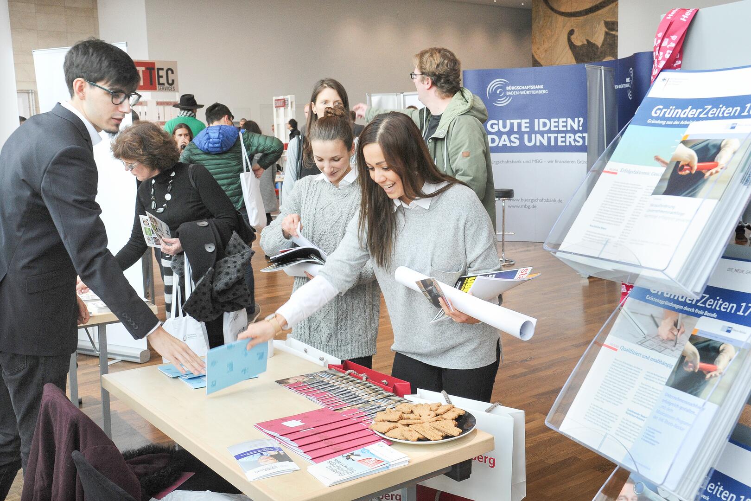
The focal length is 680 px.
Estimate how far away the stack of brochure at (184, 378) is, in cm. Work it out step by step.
Opposite edges: (157, 368), (206, 384)
True size ~ 15.9 cm
Size in the image = sqrt((206 - 157)**2 + (384 - 368)**2) = 52 px
Depth = focal length * true size / size in the image = 680 * 15.9 / 52 = 207.9 cm
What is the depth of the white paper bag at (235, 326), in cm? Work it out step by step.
Opposite edges: (245, 308), (224, 344)
True size ~ 17.0 cm
Size in the image = sqrt((245 - 224)**2 + (344 - 308)**2) = 42 px
Depth = focal length * true size / size in the image = 680 * 17.0 / 42 = 275.2 cm
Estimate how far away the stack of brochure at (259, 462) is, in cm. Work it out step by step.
Opposite edges: (227, 448), (299, 469)
True size ~ 16.6 cm
Size in the image = sqrt((299 - 227)**2 + (469 - 448)**2) = 75 px
Depth = focal length * true size / size in the image = 680 * 16.6 / 75 = 150.5 cm
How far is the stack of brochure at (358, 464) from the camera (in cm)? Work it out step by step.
Opposite edges: (312, 476), (399, 451)
True size ~ 19.5 cm
Size in the image = sqrt((399 - 312)**2 + (476 - 451)**2) = 91 px
Depth = focal length * true size / size in the image = 680 * 19.5 / 91 = 145.7 cm
